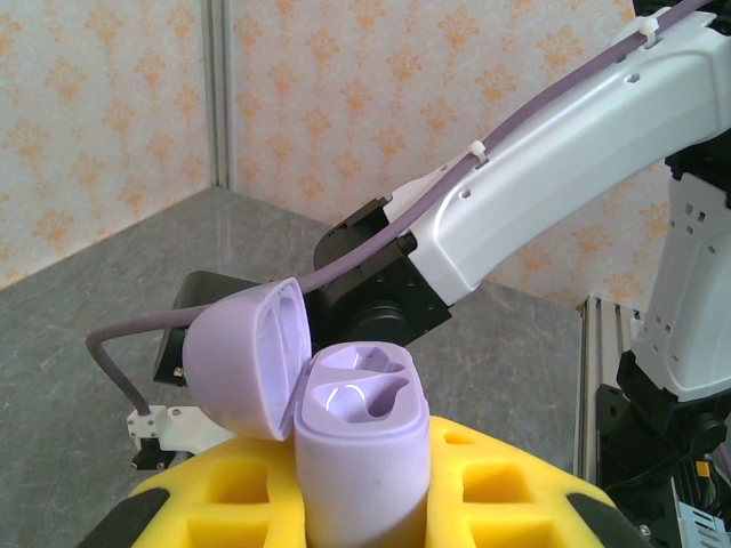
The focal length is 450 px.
Comparing point <219, 354> and point <169, 39>, the smaller distance from the camera belongs to point <219, 354>.
Looking through the camera, point <143, 328> is about 8.4 inches away.
Measured from the camera, point <166, 166> is 31.2 inches away.
Point <343, 308> is at a depth of 9.4 inches.
The z-distance from the camera to point <536, 473> is 2.6 inches.
